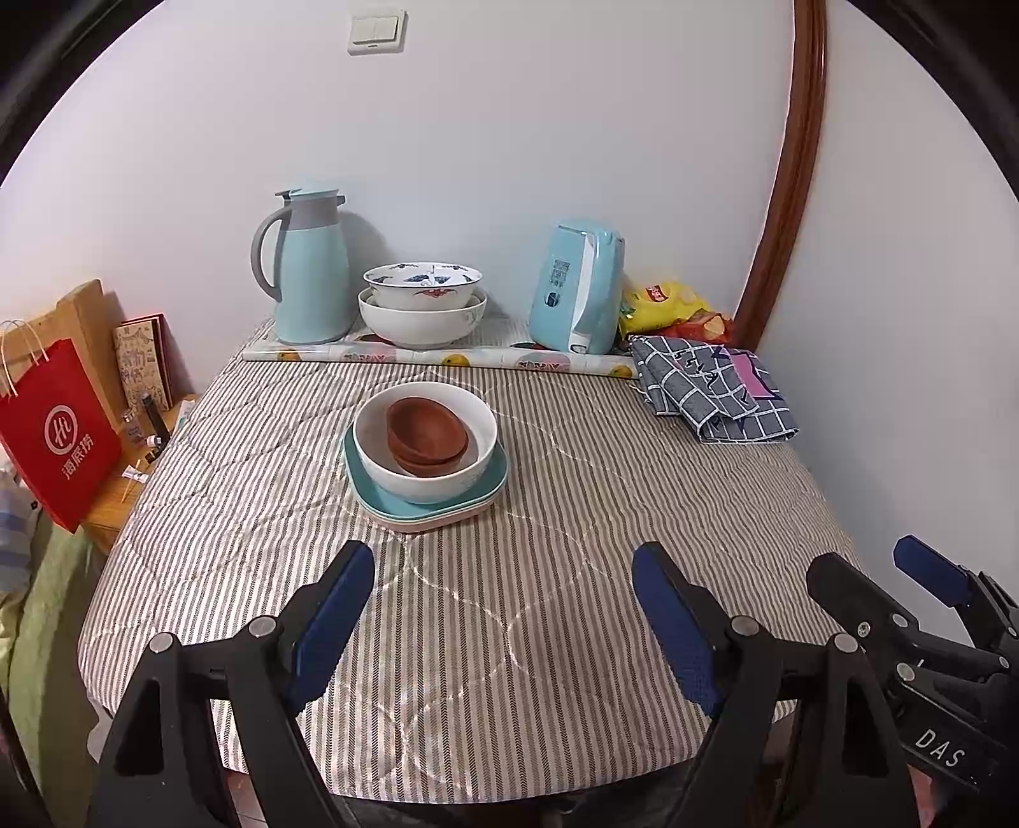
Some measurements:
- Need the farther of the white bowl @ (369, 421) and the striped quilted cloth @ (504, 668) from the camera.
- the white bowl
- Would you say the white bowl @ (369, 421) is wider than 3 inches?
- yes
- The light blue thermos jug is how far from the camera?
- 19.6 inches
